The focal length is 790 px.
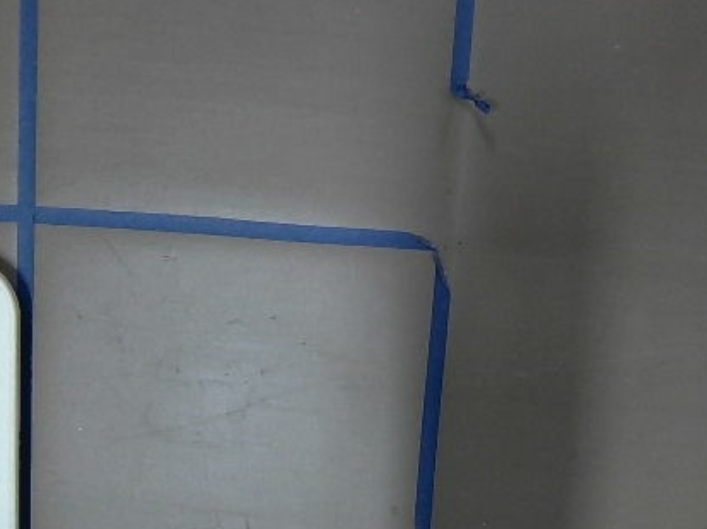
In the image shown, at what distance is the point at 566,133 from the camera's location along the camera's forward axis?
1.449 feet

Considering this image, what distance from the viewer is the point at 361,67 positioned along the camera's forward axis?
444 mm

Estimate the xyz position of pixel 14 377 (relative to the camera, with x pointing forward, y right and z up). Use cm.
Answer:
(47.3, -19.6, -6.6)

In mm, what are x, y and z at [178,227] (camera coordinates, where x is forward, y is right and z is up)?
(462, -100, 21)

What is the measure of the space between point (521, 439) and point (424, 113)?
0.200 metres

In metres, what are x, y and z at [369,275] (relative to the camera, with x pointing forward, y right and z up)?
(0.459, 0.010, -0.006)

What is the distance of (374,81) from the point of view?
44.4 centimetres

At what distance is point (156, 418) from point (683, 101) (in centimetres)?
35.6

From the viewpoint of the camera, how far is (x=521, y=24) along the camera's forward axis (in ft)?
1.428

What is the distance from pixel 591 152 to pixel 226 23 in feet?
0.711

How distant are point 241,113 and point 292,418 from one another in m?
0.180

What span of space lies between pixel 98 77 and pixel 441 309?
0.233 m

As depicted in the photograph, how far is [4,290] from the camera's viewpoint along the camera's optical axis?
464 mm

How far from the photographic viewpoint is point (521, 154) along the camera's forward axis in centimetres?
44.5

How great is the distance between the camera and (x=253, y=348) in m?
0.468

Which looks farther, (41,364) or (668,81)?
(41,364)

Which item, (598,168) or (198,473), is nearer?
(598,168)

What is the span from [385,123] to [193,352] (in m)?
0.173

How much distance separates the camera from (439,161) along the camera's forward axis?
0.448 m

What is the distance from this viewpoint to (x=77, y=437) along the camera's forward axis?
1.577ft
